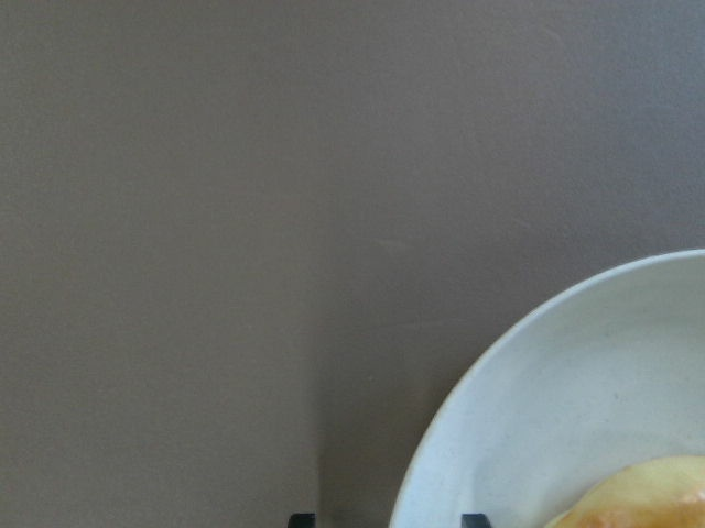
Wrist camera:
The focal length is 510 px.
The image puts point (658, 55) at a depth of 18 cm.
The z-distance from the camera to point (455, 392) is 15 cm.
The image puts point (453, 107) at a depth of 18 cm.
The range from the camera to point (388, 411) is 17 cm.
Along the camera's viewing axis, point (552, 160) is 18 cm out.
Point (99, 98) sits 17 cm from the camera.
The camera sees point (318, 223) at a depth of 17 cm.
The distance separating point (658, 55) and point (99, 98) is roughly 19 cm.
